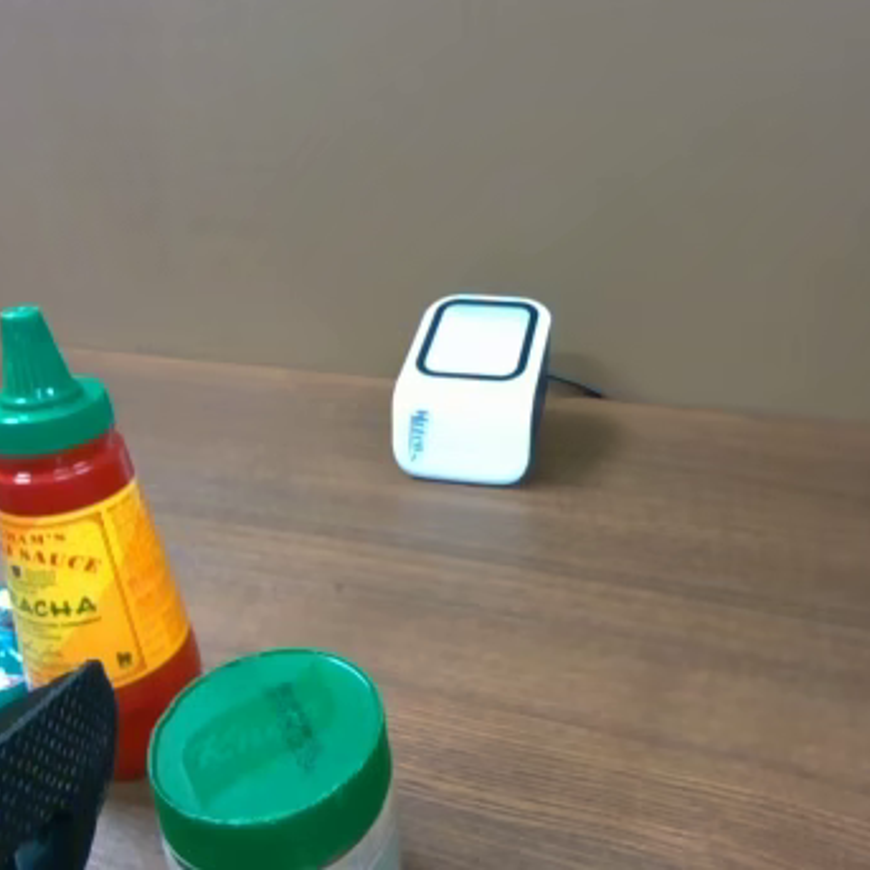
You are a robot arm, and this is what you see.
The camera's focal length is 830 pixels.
Tell me how far into the scene the bottle near (95, 592) sits, measured from the camera. -> Approximately 281 mm
Is the white scanner near (473, 384) sitting left or right of the fingertips? -> Left
How much further along its pointing direction must the tool tip go to reach the level of the white scanner near (473, 384)? -> Approximately 404 mm
